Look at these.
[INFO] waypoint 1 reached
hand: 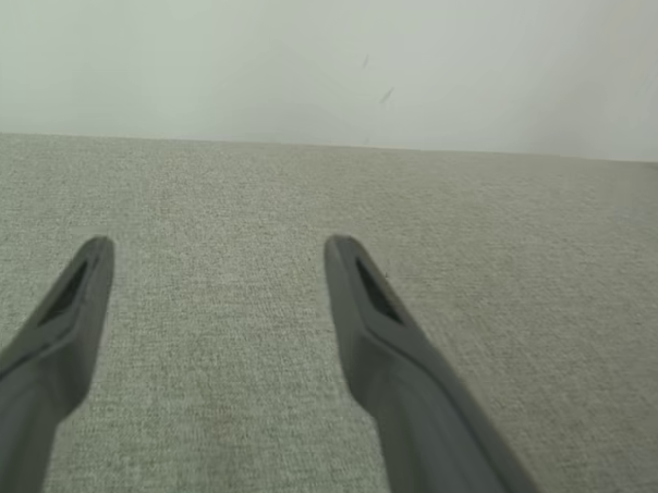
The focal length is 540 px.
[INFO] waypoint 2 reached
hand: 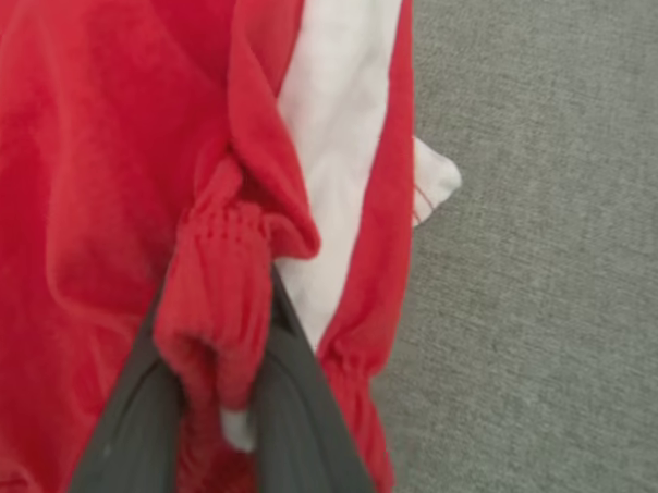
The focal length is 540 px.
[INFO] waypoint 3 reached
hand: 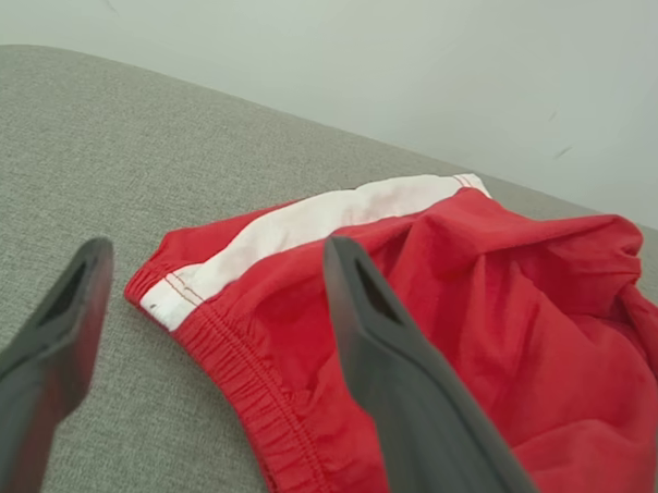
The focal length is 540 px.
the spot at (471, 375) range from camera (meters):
0.210
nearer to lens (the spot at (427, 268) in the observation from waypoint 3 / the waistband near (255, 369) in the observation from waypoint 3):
waistband near (255, 369) in the observation from waypoint 3
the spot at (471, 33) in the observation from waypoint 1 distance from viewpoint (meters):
0.546
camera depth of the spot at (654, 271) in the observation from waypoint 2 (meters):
0.188
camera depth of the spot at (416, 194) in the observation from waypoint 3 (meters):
0.279
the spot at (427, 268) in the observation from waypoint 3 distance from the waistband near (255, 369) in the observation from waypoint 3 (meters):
0.091
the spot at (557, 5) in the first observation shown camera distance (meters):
0.560
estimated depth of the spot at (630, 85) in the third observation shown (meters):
0.601
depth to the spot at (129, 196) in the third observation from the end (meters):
0.257
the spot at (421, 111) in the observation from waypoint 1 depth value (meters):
0.576
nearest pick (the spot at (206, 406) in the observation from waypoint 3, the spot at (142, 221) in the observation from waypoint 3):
spot at (206, 406) in the observation from waypoint 3
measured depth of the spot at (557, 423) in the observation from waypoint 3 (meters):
0.198
